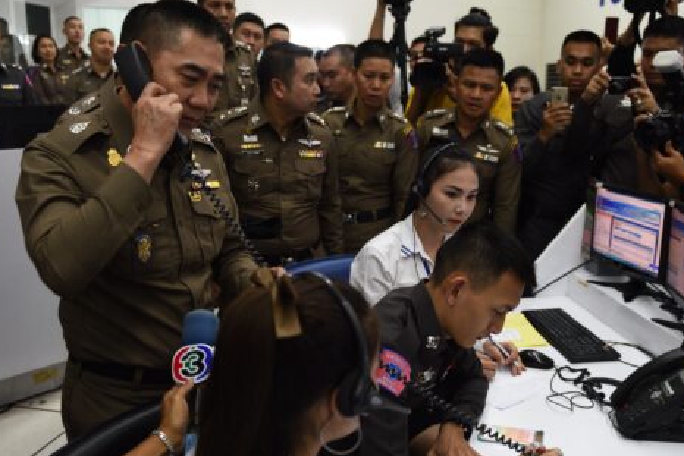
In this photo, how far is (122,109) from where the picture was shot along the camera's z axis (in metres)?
1.43

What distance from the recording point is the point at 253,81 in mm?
3974

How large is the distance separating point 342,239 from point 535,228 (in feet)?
2.97

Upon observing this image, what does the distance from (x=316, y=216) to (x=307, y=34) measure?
756 cm

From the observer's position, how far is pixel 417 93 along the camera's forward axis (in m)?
3.56

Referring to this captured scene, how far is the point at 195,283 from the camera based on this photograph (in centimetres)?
147

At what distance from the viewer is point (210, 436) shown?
2.49 ft

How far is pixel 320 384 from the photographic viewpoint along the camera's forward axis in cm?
82

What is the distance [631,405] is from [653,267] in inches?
28.4

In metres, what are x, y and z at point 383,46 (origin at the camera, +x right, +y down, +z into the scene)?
(0.20, -0.88, 3.15)

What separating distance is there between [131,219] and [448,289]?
27.8 inches

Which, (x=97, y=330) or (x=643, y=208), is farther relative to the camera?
(x=643, y=208)

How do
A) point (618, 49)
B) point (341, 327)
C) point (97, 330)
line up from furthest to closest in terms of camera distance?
point (618, 49), point (97, 330), point (341, 327)

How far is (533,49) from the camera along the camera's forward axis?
36.6ft

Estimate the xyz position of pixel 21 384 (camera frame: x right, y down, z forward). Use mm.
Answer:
(-1442, 707, 2873)

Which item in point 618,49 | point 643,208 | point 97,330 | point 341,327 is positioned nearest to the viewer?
point 341,327

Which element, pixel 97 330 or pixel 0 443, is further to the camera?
pixel 0 443

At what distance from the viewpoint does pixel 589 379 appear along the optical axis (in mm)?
1715

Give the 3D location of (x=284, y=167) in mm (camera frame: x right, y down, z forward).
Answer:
(-246, -254, 2751)

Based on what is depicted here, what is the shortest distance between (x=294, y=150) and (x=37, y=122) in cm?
133

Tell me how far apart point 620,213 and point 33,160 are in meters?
1.82

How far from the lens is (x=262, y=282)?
35.7 inches

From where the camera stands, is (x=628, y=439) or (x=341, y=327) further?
(x=628, y=439)
